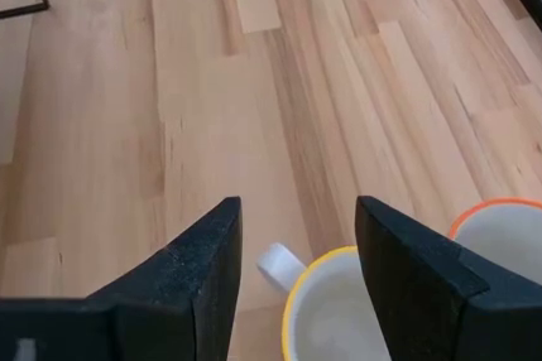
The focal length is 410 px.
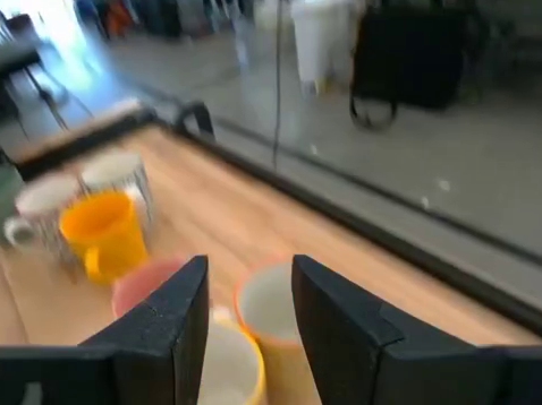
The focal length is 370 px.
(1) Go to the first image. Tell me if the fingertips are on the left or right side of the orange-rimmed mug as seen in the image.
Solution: Left.
